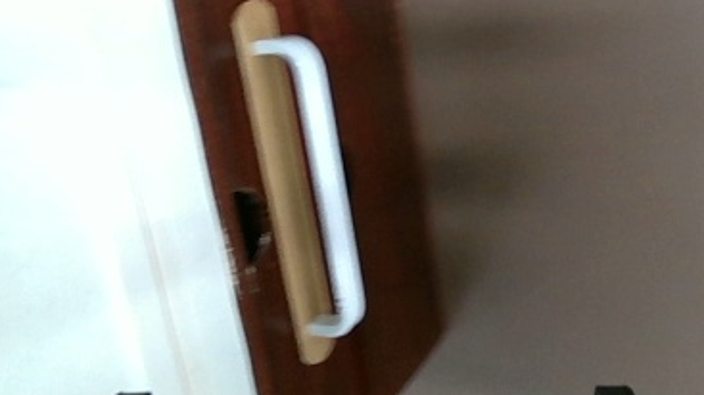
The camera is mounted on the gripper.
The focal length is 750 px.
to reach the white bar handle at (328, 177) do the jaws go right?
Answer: No
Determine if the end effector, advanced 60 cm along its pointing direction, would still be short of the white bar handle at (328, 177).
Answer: No
